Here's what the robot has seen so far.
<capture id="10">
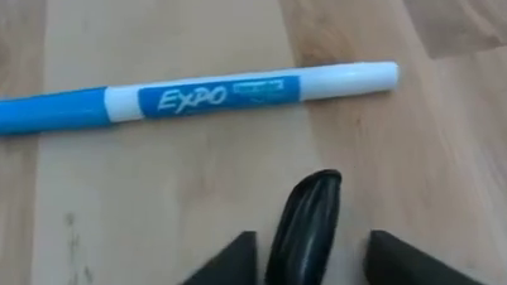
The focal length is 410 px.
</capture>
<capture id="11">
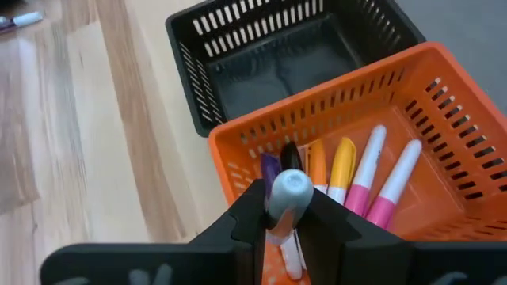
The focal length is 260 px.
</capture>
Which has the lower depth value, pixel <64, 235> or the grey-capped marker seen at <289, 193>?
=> grey-capped marker seen at <289, 193>
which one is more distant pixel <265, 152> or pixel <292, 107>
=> pixel <265, 152>
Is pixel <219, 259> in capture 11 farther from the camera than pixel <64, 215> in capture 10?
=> no
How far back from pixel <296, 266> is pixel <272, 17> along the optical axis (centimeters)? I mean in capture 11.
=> 6.0
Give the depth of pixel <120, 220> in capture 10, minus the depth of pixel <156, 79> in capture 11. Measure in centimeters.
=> -16.1
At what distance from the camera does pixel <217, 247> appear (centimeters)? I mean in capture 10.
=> 8.6
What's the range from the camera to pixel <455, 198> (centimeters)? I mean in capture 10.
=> 8.6
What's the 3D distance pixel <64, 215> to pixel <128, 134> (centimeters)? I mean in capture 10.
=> 2.3
